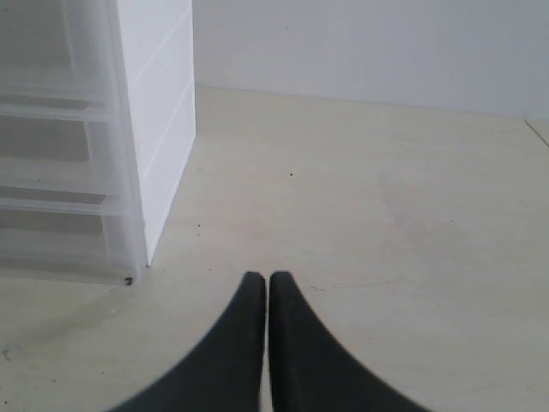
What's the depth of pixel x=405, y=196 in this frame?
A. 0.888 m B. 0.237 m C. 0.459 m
C. 0.459 m
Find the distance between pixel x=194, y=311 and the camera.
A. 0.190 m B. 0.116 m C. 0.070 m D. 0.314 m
D. 0.314 m
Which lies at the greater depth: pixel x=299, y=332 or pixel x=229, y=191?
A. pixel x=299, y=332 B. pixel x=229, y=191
B. pixel x=229, y=191
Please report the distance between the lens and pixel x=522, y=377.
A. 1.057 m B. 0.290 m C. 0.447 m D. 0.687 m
B. 0.290 m
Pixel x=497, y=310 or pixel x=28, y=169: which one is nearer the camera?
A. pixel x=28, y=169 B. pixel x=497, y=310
A. pixel x=28, y=169
